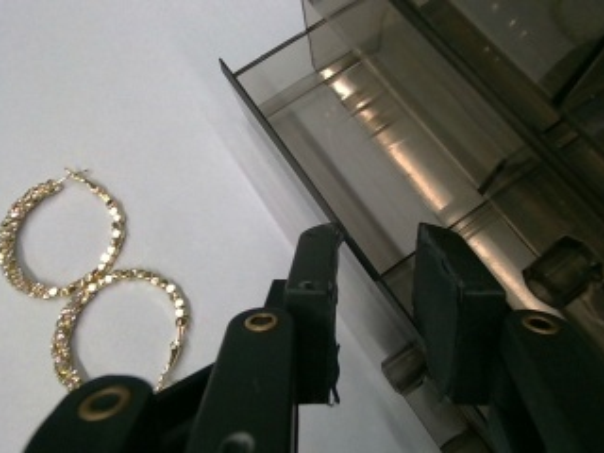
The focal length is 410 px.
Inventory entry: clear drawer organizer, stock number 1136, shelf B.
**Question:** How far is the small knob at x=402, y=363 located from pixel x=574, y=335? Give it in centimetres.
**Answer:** ~4.2 cm

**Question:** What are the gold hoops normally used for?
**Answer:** They are normally worn on the ears as jewelry.

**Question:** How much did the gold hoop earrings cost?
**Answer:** The photo doesn't show a price, so I can't tell what they cost.

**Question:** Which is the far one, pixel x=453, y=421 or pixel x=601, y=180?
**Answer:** pixel x=453, y=421

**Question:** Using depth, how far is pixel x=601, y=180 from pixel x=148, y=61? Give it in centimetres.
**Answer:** ~16.2 cm

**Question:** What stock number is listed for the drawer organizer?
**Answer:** The stock number listed is 1136.

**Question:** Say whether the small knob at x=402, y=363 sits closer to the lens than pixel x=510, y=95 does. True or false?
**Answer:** false

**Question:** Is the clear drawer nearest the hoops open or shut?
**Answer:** It is pulled open.

